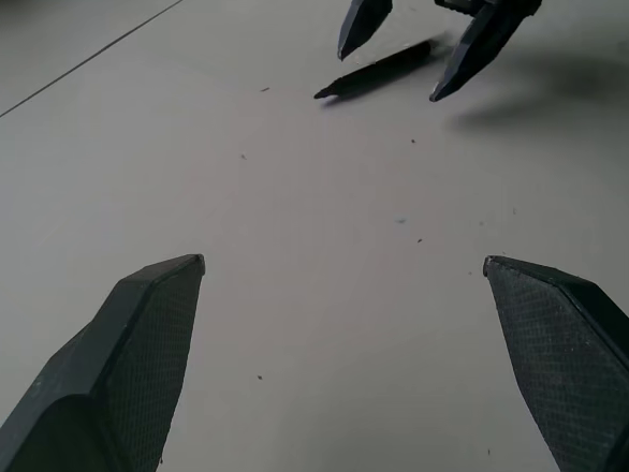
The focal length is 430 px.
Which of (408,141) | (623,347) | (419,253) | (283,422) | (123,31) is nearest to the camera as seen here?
(623,347)

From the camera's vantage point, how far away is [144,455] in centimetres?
6.6

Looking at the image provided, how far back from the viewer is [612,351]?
0.204 ft

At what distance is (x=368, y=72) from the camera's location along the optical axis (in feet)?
0.84

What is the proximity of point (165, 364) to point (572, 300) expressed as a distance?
0.07m

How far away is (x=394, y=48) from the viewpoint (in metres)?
0.28

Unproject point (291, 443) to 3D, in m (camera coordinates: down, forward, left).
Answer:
(0.056, 0.113, 0.006)

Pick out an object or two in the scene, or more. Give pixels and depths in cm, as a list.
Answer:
- marker (377, 69): 26.2 cm

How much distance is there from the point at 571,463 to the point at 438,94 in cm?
20.1

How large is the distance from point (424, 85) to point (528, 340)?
207 mm

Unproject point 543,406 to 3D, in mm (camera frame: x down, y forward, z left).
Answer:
(32, 78, -43)

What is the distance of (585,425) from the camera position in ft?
0.22

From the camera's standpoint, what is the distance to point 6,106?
0.21 metres

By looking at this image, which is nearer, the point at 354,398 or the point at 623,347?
the point at 623,347

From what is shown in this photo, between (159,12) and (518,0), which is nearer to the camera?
(518,0)

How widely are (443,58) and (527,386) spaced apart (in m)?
0.25

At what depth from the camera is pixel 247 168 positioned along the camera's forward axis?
0.637 feet

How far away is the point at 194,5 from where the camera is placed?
0.31 m
